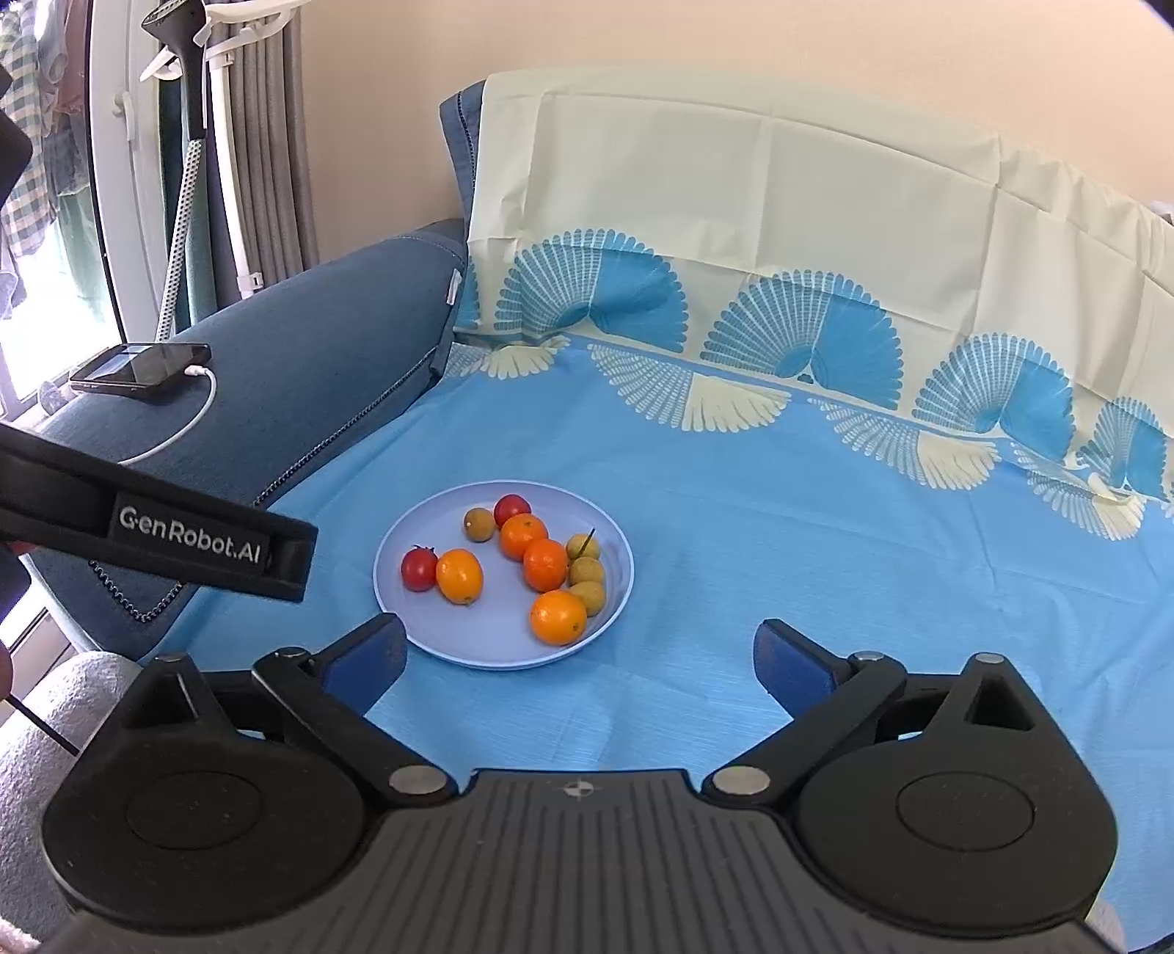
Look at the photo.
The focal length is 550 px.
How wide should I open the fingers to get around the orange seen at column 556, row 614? 0.038 metres
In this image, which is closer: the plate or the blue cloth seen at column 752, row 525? The plate
